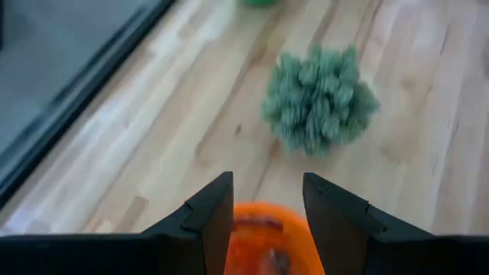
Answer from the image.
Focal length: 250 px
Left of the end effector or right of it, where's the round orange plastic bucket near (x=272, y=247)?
It's right for the round orange plastic bucket near (x=272, y=247).
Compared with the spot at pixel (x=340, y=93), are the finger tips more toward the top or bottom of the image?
The finger tips are nearer the bottom of the image than the spot at pixel (x=340, y=93).
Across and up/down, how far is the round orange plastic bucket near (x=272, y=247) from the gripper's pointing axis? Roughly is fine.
To center the round orange plastic bucket near (x=272, y=247) on the tool axis, the gripper moves 2 cm to the right and 17 cm down.
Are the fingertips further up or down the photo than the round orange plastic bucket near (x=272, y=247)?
The fingertips are further up in the photo.
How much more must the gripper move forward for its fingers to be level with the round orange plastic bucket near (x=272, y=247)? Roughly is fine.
Estimated 14 cm.
